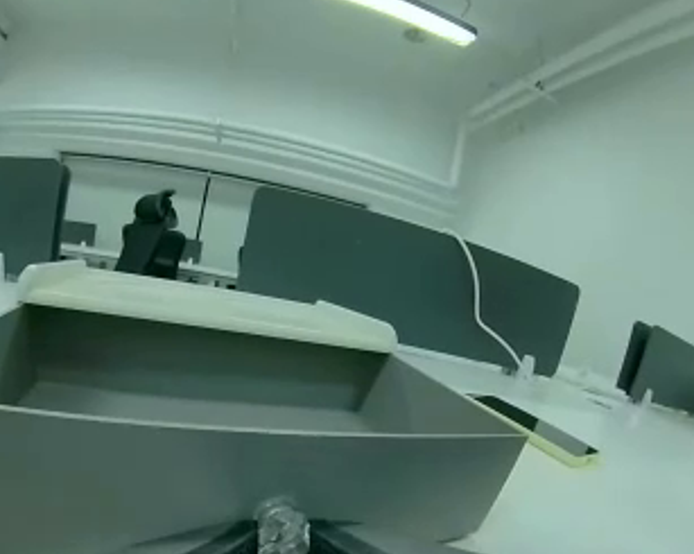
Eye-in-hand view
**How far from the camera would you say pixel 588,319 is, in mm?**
Roughly 2143 mm from the viewpoint.

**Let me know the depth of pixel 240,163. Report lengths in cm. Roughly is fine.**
347 cm from the camera.

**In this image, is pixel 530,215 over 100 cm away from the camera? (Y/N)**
Y.

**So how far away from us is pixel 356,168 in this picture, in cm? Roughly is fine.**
The camera is 343 cm from pixel 356,168.

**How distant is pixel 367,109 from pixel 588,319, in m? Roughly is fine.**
Estimated: 2.71 m.

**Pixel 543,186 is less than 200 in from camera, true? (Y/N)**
Y.

